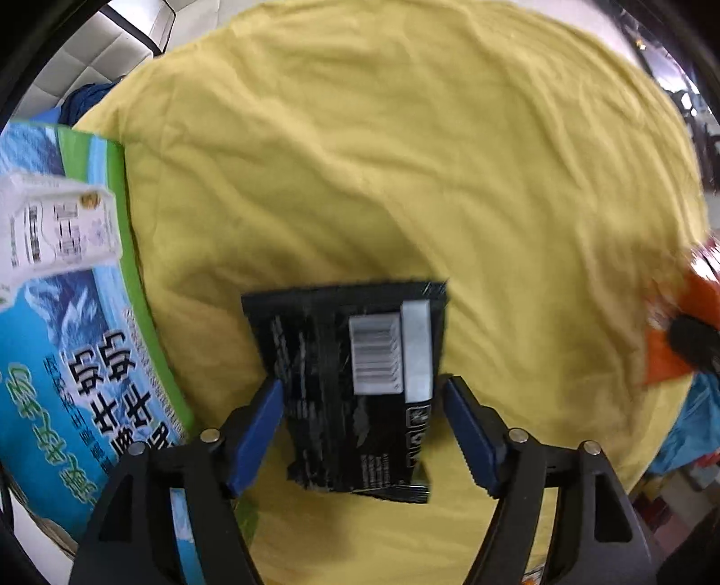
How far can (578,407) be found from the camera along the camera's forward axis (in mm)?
114

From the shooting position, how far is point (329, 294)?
8.8cm

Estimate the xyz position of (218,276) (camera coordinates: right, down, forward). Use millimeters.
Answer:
(-54, -11, 94)

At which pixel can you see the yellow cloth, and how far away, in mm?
(360, 158), 84 mm

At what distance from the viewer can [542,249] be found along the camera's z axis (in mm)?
94

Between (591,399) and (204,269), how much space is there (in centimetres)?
20.7

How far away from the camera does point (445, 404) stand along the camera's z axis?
0.337 ft

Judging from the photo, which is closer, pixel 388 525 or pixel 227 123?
pixel 227 123

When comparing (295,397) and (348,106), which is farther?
(295,397)

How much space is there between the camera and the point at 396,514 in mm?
127

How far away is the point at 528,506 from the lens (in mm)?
41

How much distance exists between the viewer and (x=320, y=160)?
83 millimetres

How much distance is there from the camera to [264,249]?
0.092 metres

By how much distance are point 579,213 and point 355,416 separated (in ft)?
0.424

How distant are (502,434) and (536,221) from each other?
0.081m

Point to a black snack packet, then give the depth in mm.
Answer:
[342,374], 94 mm

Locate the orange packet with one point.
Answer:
(671,356)

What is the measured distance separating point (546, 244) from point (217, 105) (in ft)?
0.459

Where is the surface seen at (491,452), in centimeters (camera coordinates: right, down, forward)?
(3.7, 4.3, 6.5)

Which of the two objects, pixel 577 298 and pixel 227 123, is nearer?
pixel 227 123
